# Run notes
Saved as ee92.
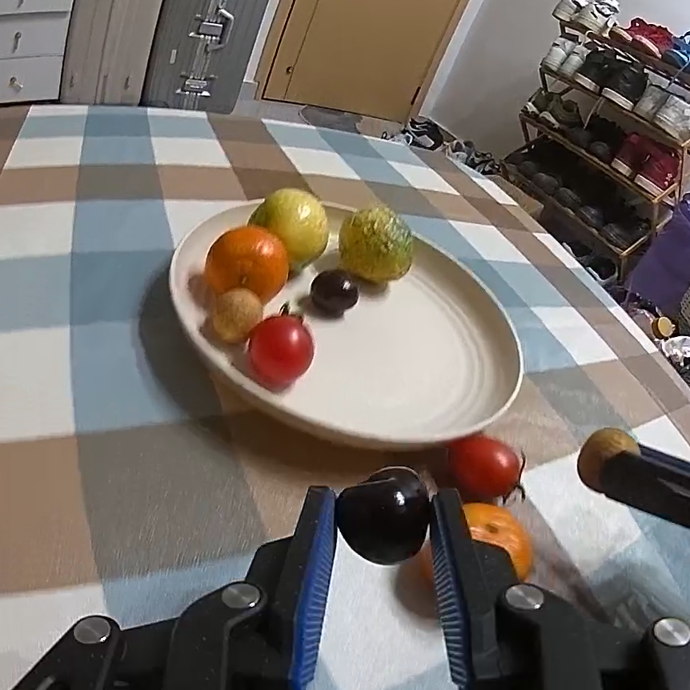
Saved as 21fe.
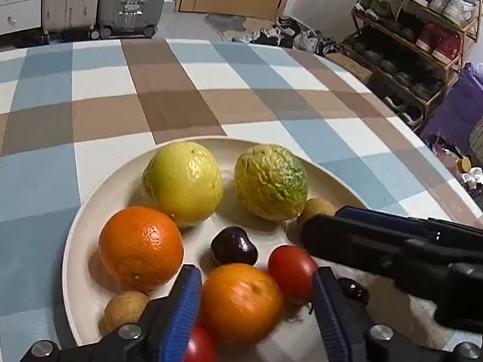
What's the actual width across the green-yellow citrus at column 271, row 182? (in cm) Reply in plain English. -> The estimated width of the green-yellow citrus at column 271, row 182 is 4.5 centimeters.
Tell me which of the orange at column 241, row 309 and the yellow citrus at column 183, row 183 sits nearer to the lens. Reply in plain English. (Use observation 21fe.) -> In the depth comparison of the orange at column 241, row 309 and the yellow citrus at column 183, row 183, the closer one is the orange.
